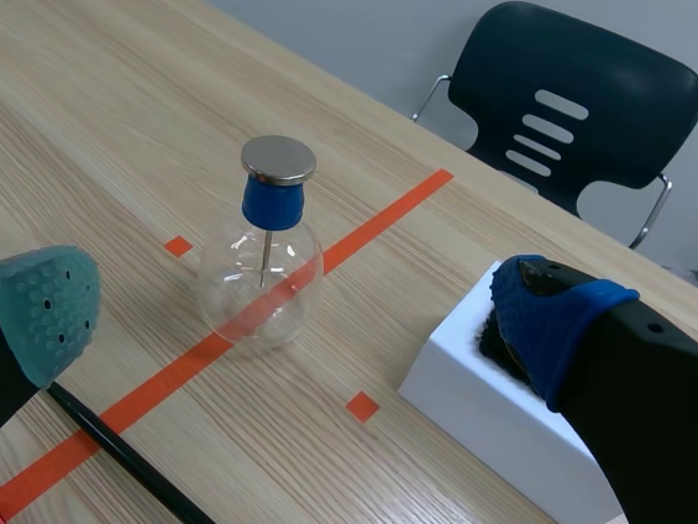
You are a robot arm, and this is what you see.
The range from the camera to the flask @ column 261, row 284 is 13.1 in.
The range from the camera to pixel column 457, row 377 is 13.1 in.
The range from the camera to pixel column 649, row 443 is 3.1 in.
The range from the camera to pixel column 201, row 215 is 18.7 in.
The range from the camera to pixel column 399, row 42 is 44.1 in.
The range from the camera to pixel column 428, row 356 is 13.4 in.
